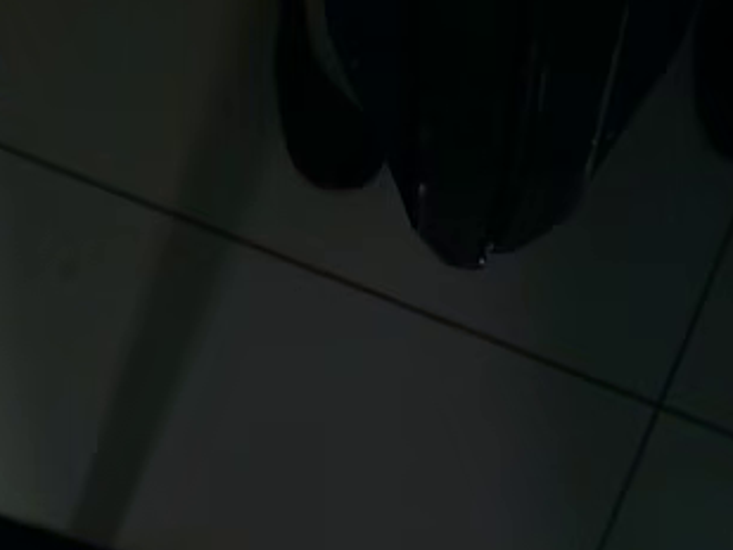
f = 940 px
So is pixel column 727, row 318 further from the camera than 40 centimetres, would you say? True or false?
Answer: true
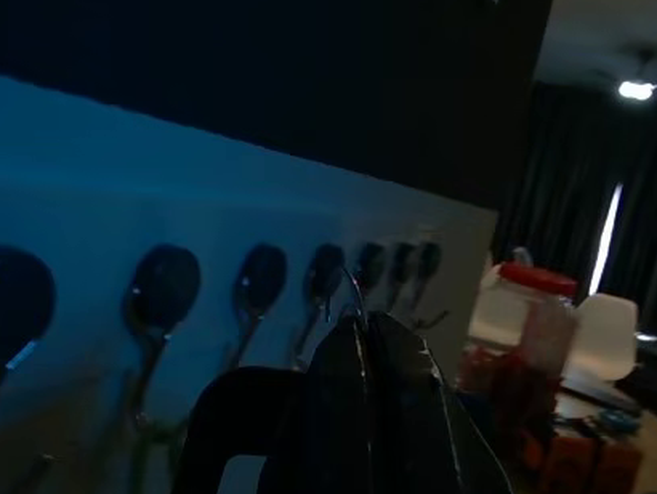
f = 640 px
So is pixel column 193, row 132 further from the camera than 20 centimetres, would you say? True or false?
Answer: false
